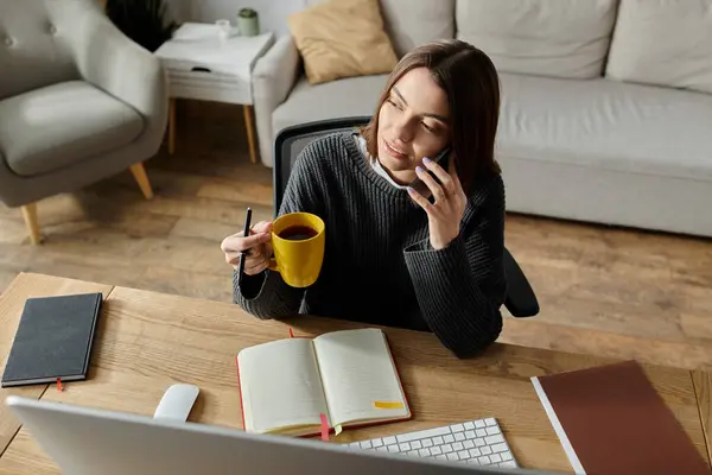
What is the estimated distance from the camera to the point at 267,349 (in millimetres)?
1143

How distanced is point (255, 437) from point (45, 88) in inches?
96.4

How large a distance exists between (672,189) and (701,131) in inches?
9.3

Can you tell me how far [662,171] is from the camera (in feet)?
7.81

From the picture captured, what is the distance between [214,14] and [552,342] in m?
2.20

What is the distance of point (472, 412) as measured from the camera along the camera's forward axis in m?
1.08

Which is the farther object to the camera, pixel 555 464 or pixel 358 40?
pixel 358 40

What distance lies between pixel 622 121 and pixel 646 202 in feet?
1.02

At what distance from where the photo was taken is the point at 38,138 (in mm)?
2299

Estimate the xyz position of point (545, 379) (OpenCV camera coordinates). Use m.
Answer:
(0.32, 0.24, 1.14)

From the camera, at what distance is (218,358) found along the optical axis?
1150mm

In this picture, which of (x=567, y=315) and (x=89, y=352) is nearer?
(x=89, y=352)

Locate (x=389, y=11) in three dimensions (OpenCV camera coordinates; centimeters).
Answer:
(14, -95, 283)

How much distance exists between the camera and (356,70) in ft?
9.09

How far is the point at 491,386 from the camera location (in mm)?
1126

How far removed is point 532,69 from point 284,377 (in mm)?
2094

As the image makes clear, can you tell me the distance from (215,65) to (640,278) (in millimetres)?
1825

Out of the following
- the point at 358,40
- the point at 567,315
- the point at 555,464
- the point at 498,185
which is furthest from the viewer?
the point at 358,40

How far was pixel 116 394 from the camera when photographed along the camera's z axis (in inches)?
42.6

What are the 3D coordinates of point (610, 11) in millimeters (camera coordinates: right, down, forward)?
(999, -887, 2656)

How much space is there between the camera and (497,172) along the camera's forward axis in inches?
48.3

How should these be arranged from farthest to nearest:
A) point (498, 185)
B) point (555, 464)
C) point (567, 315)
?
point (567, 315) > point (498, 185) > point (555, 464)
